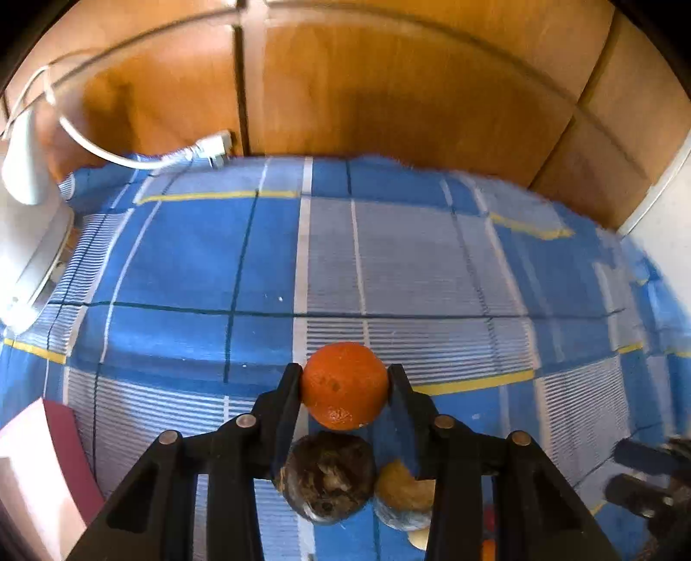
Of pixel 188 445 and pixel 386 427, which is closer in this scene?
pixel 188 445

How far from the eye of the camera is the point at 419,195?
0.738 feet

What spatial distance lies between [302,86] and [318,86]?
15mm

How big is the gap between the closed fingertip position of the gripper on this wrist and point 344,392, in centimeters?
2.9

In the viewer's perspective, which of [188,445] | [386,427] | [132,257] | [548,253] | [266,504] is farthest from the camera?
[548,253]

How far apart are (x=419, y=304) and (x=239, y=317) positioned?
0.115m

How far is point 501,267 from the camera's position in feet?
0.661

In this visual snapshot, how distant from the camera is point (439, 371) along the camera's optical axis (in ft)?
0.499

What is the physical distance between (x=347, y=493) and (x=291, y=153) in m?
0.299

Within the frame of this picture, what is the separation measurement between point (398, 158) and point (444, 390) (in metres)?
0.249

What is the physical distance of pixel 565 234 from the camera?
0.239m

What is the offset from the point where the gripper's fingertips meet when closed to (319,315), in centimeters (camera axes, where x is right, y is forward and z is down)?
(-1.4, 2.8, -2.6)

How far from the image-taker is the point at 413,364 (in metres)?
0.152

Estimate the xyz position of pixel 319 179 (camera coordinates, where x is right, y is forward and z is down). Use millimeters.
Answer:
(-21, 218, -108)

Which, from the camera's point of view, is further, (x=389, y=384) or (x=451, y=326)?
(x=451, y=326)

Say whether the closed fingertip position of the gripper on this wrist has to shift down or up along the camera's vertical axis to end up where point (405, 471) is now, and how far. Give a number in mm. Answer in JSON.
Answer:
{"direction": "down", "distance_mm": 44}

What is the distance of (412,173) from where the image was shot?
240 mm

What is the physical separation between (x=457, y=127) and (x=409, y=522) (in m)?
0.339

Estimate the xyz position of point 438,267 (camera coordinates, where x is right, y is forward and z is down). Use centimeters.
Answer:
(7.1, 19.0, -2.5)

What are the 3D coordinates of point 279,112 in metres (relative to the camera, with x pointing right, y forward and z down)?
(-0.064, 0.209, -0.188)

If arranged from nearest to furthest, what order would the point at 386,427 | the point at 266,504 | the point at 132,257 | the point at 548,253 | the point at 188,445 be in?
the point at 188,445 < the point at 266,504 < the point at 386,427 < the point at 132,257 < the point at 548,253

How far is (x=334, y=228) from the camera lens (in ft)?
0.633

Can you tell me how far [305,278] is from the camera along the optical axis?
0.169 meters

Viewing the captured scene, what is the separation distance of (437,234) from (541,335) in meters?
0.125

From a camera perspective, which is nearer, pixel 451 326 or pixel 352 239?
pixel 451 326

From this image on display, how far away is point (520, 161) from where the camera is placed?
25.7 centimetres

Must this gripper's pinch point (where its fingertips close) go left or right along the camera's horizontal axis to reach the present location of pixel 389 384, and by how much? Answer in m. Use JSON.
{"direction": "right", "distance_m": 0.020}
